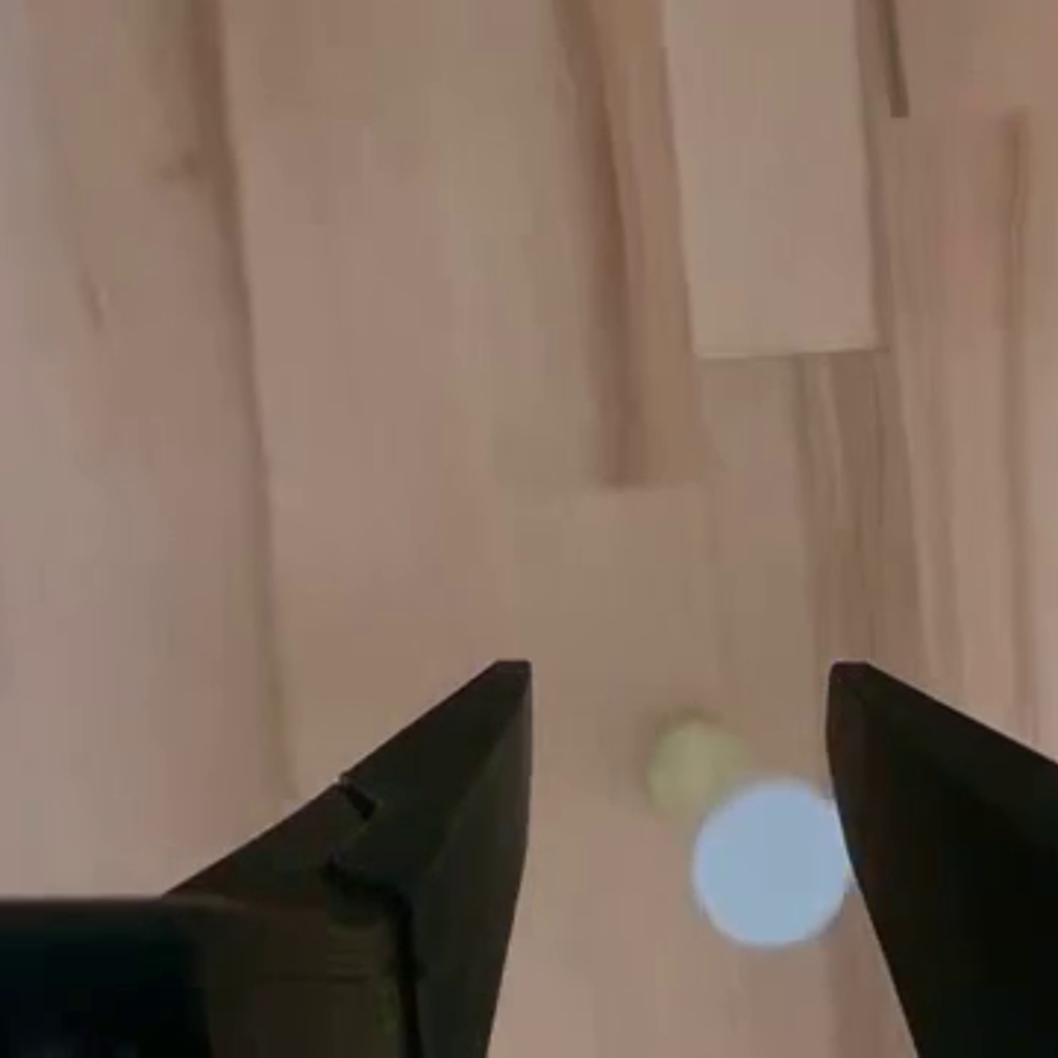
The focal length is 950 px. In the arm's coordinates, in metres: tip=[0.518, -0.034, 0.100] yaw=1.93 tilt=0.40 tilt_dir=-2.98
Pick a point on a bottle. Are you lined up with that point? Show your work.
Bottle: at (771, 862)
Spot straight below the gripper: (615, 631)
Error right in the image ≈ 0.019 m
Error up in the image ≈ -0.032 m
Image right, in the arm's axes = (cos(yaw), sin(yaw)) = (cos(1.93), sin(1.93)) = (-0.352, 0.936)
Image up, in the arm's axes = (-sin(yaw), cos(yaw)) = (-0.936, -0.352)
Move = error right × image right + error up × image up = 0.019 × (-0.352, 0.936) + (-0.032) × (-0.936, -0.352) = (0.023, 0.029) m
Target = tip + move = (0.518, -0.034) + (0.023, 0.029) = (0.541, -0.005) m
Length of the move = √(0.023² + 0.029²) = 0.037 m
Lined up (within 0.02 m)? 0.037 ≥ 0.02, so no
